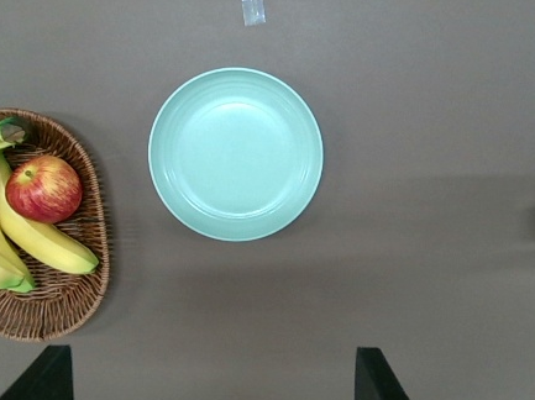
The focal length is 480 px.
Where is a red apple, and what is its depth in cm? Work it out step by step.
Location: (42, 188)
Opposite edges: (19, 165), (69, 215)
Span in the image = √((69 − 19)² + (215 − 165)²) = 71 px
Physical span ≈ 7.7 cm
Depth = focal length × physical span / span in the image = 480 × 7.7 / 71 = 52.1 cm
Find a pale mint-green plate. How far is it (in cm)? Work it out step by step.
Location: (235, 140)
Opposite edges: (148, 154), (321, 154)
Span in the image = 321 − 148 = 173 px
Physical span ≈ 19.6 cm
Depth = focal length × physical span / span in the image = 480 × 19.6 / 173 = 54.4 cm
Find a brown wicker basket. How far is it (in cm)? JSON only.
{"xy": [62, 300], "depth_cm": 59.0}
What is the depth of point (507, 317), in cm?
58.2
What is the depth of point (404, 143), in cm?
55.8
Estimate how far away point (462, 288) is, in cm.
57.9
